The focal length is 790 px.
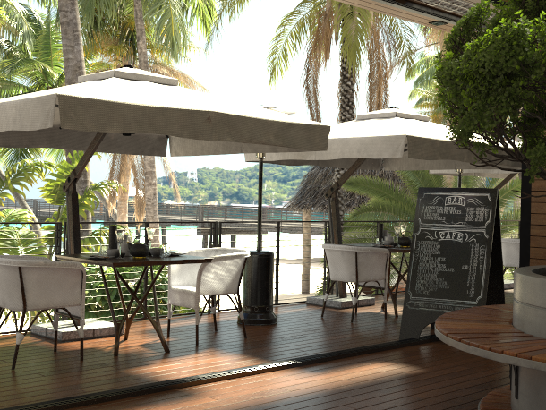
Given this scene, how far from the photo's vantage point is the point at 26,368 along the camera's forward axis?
5861mm

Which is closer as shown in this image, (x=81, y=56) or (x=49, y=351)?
(x=49, y=351)

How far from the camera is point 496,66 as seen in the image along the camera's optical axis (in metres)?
3.66

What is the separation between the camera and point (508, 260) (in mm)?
10510

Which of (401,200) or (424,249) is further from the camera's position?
(401,200)

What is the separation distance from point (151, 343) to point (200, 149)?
205cm

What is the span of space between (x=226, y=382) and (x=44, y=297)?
1.51 metres

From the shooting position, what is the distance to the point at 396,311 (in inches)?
337

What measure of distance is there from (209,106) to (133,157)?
22.1m

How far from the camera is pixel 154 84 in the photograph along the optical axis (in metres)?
6.40

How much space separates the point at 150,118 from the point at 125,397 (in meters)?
1.83

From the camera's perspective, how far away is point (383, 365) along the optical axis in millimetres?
6007

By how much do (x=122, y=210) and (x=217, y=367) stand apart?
81.0 ft

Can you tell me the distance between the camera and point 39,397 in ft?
16.5

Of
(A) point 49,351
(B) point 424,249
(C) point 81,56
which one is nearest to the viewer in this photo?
(A) point 49,351

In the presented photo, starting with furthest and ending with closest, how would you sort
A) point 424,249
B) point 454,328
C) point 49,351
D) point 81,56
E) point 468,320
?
point 81,56, point 424,249, point 49,351, point 468,320, point 454,328

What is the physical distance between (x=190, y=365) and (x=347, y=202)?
1889 cm

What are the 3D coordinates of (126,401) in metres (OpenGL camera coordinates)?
(-0.88, -1.19, -4.93)

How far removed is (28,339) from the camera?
6999mm

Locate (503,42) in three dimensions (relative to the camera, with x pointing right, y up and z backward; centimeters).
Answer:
(110, 78, -370)

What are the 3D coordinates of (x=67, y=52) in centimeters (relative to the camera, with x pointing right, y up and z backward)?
(-355, 266, -1417)

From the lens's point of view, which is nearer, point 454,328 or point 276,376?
point 454,328

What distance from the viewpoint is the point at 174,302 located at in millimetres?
7046
